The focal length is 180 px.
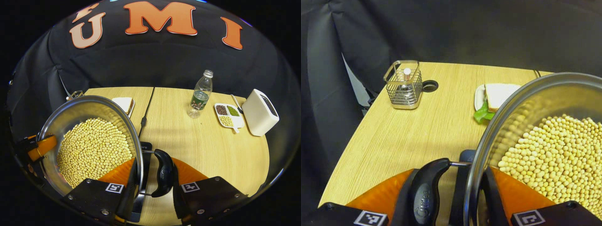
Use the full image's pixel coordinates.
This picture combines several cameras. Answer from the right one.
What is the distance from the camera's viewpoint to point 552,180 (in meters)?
0.152

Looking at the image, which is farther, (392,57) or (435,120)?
(392,57)

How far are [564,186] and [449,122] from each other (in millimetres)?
260

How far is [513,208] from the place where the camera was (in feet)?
0.259

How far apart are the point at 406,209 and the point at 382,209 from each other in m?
0.015

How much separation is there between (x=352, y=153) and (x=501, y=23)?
53.8 cm

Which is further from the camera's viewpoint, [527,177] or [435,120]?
[435,120]

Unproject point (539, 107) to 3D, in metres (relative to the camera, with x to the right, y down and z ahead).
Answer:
(0.105, -0.004, 0.184)

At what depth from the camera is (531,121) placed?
0.191 m

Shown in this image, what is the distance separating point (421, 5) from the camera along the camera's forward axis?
415 millimetres

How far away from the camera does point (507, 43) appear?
0.476 metres

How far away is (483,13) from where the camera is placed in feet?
1.326

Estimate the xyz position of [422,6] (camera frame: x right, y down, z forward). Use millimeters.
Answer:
(-90, -366, 418)

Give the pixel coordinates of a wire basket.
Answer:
(404, 87)

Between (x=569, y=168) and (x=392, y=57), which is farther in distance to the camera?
(x=392, y=57)

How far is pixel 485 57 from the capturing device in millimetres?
532

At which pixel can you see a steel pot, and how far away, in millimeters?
(577, 91), 174 millimeters

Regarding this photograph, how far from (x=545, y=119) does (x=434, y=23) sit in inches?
18.07

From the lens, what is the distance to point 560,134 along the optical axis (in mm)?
184
